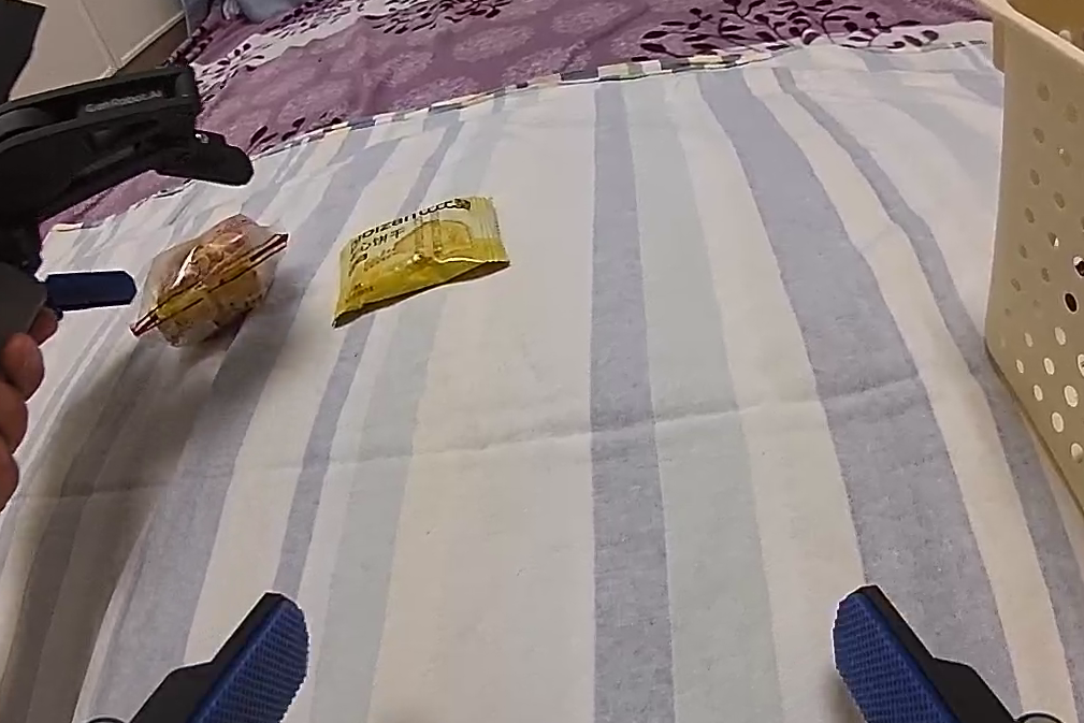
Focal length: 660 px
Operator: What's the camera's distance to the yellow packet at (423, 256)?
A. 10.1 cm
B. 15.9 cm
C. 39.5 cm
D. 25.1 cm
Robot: D. 25.1 cm
